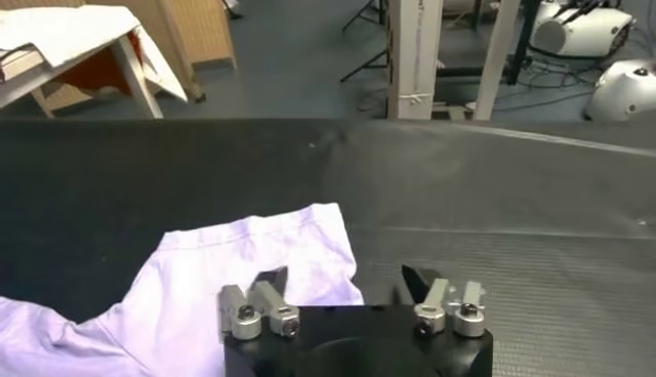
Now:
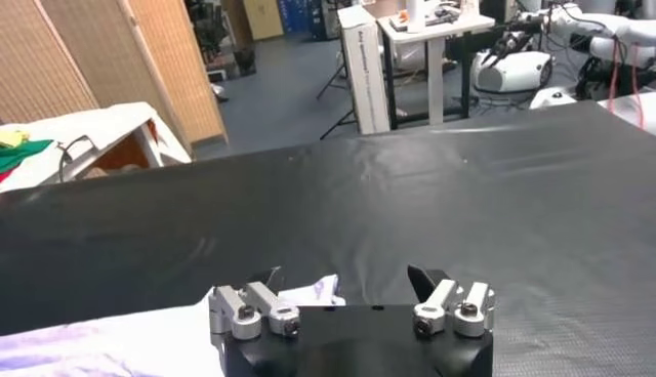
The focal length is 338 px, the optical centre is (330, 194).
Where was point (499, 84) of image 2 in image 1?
[559, 45]
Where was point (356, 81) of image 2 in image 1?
[404, 20]
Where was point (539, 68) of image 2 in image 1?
[614, 31]
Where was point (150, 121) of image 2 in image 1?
[132, 34]
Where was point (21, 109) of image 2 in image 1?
out of view
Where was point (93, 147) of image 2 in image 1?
[44, 62]
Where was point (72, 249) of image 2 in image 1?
out of view
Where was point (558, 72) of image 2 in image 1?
[633, 39]
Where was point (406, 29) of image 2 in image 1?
out of view
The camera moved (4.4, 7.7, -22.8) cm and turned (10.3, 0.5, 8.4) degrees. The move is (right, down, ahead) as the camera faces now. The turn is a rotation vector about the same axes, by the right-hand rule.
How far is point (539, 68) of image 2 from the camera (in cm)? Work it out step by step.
In image 1: (614, 31)
Lens distortion: small
Corrected for the turn = (614, 31) rotated by (-10.3, -0.5, -8.4) degrees = (568, 66)
Parallax in x = 568 − 539 = 29 px
Pixels from centre = 568 − 330 = 238 px
Depth = (focal length × move right − pixels from centre × move ahead) ÷ parallax = (338 × 4.4 − 238 × (-22.8)) ÷ 29 = (1487.2 − (-5426.4)) ÷ 29 = 6913.6 ÷ 29 = 238.4 cm
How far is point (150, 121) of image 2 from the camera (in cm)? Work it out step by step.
In image 1: (132, 34)
Lens distortion: small
Corrected for the turn = (132, 34) rotated by (-10.3, -0.5, -8.4) degrees = (124, 131)
Parallax in x = 124 − 150 = -26 px
Pixels from centre = 124 − 330 = -206 px
Depth = (focal length × move right − pixels from centre × move ahead) ÷ parallax = (338 × 4.4 − (-206) × (-22.8)) ÷ (-26) = (1487.2 − 4696.8) ÷ (-26) = -3209.6 ÷ (-26) = 123.4 cm
